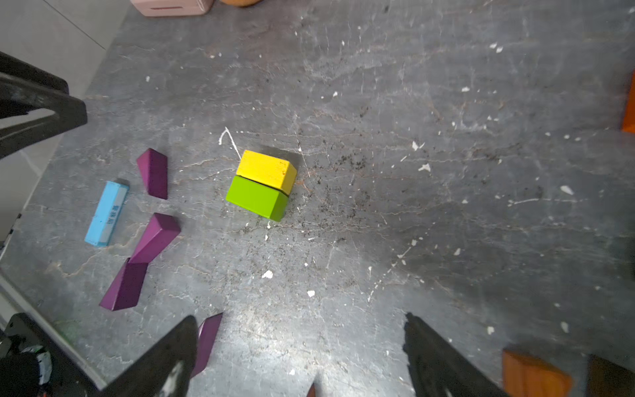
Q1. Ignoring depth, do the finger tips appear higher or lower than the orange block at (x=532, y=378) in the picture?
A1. Higher

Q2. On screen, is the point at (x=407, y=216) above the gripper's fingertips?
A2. Yes

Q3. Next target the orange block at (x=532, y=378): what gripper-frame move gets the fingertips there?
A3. Right by 6.1 inches, down by 3.2 inches, forward by 0.9 inches

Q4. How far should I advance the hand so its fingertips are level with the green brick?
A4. 6.1 inches

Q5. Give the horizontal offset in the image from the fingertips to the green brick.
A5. Left by 2.5 inches

